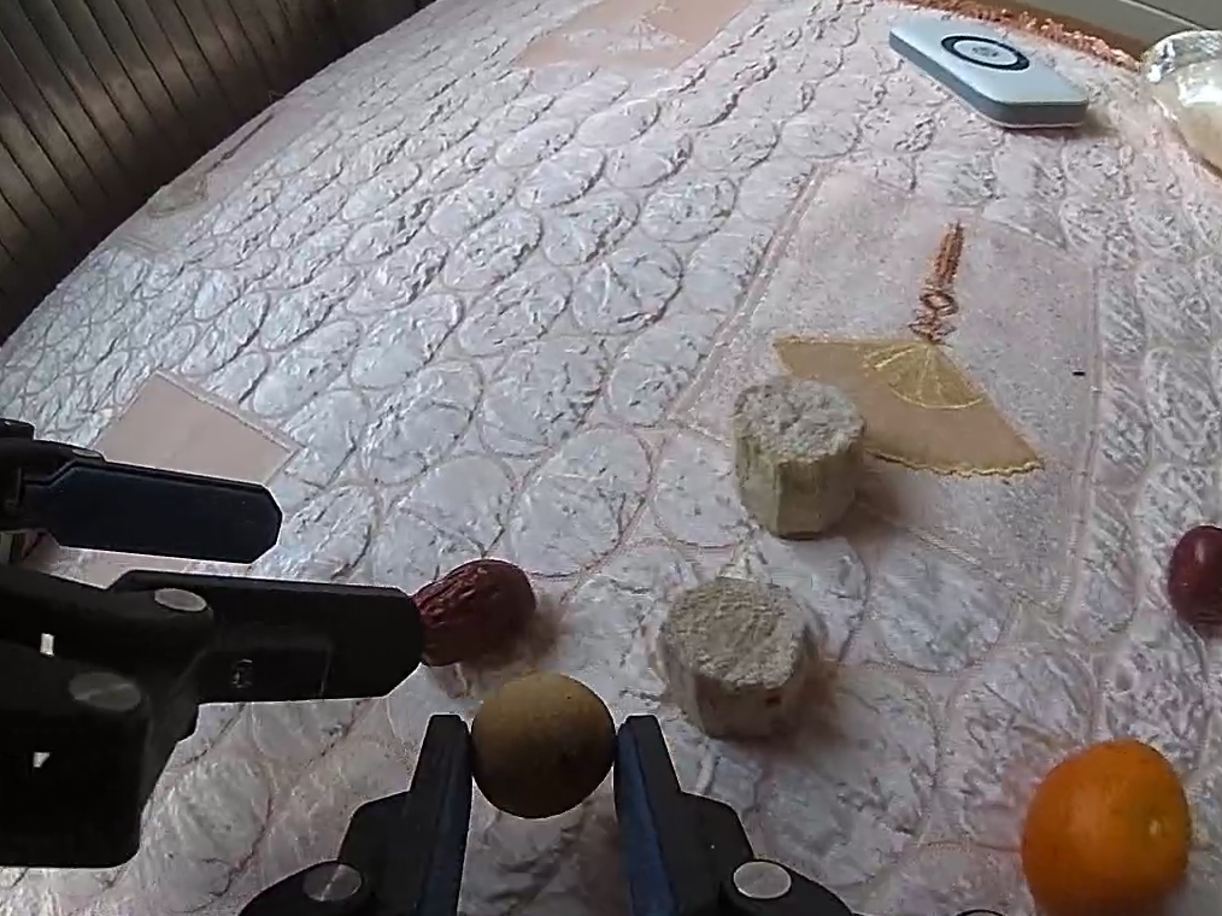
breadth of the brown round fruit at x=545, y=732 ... 23 millimetres
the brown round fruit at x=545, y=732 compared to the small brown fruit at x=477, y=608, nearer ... The brown round fruit
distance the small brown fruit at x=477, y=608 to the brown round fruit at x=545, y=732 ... 44 millimetres
